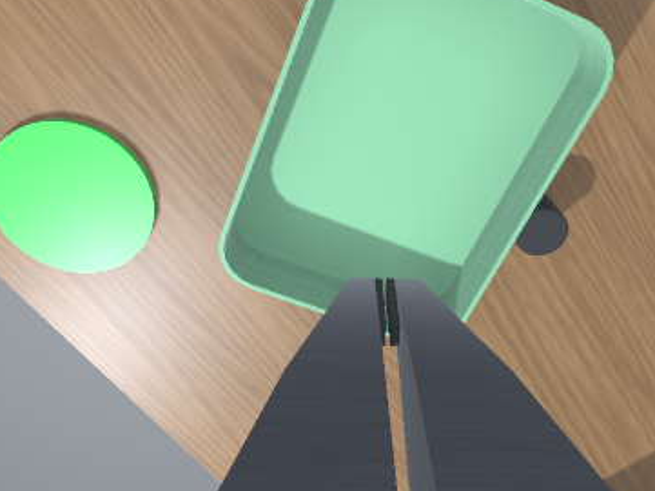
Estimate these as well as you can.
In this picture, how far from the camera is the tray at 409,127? Around 10.9 inches.
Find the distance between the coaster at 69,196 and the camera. Looks like 11.8 inches.
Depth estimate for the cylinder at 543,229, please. It's roughly 11.0 inches from the lens.
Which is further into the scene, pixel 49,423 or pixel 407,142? My answer is pixel 49,423.
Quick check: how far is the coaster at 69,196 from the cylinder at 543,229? Close to 9.3 inches.
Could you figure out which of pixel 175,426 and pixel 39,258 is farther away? Pixel 175,426, by depth.
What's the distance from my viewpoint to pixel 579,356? The depth is 13.5 inches.
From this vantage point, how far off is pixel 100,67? That's 10.6 inches.
